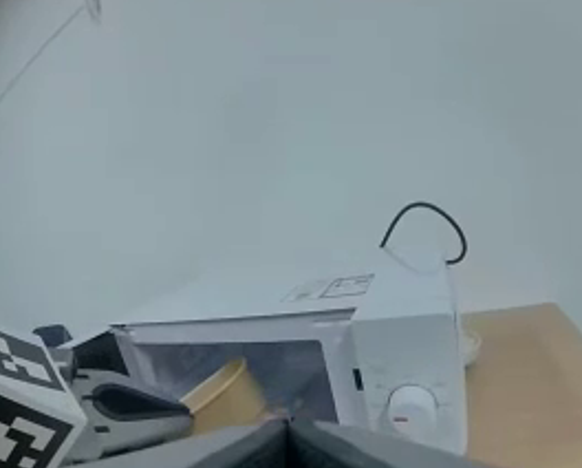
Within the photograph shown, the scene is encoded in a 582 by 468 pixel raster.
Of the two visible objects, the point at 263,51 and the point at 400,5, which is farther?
the point at 263,51

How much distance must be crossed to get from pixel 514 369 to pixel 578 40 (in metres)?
0.72

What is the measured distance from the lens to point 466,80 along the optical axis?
0.67m

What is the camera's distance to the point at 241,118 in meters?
0.88

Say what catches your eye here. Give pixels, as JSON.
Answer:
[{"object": "container", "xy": [223, 394]}]

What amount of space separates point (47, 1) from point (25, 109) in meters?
0.51

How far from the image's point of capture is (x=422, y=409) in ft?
0.75

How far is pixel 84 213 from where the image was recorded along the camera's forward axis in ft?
3.91

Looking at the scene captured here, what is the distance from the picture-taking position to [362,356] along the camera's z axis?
0.25 metres

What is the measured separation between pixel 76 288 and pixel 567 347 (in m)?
1.66

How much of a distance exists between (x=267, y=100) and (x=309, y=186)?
0.26 m

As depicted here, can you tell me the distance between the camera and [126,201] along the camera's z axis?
3.577 ft

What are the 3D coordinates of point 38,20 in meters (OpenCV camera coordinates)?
(-1.160, -0.992, 1.183)

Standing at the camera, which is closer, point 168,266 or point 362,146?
point 362,146

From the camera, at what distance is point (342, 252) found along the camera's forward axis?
0.84m

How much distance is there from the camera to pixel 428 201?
0.74 m

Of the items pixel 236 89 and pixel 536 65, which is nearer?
pixel 536 65

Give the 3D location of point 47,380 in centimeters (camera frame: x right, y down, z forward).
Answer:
(-15.8, 9.3, 17.7)
